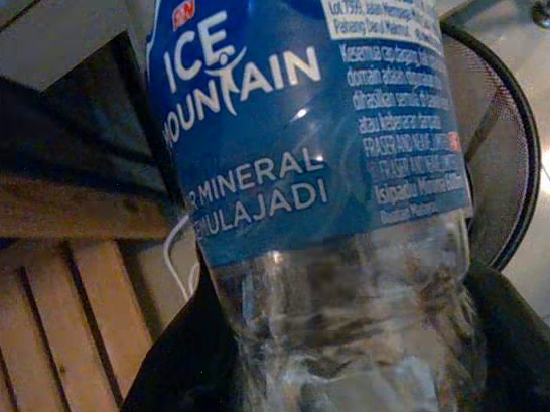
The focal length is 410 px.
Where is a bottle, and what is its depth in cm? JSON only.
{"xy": [299, 92], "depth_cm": 5.7}
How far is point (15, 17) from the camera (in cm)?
31.5
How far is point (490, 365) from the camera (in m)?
0.07
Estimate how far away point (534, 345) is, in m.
0.06
